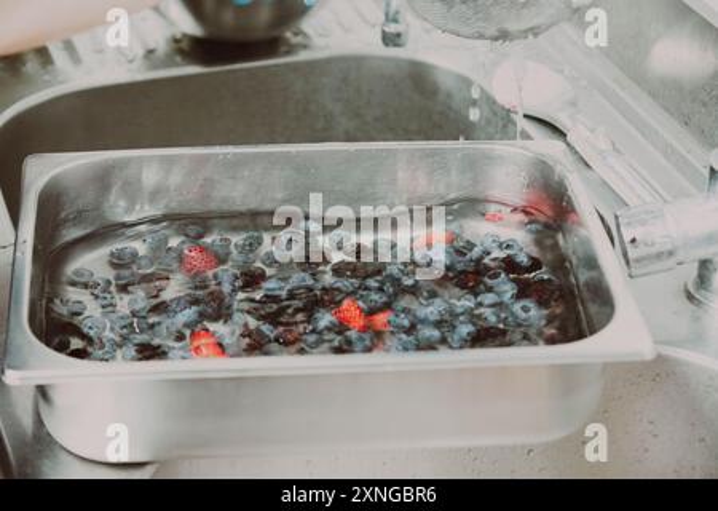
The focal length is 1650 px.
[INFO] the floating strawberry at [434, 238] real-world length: 1 inch.
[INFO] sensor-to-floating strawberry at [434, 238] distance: 40 inches.
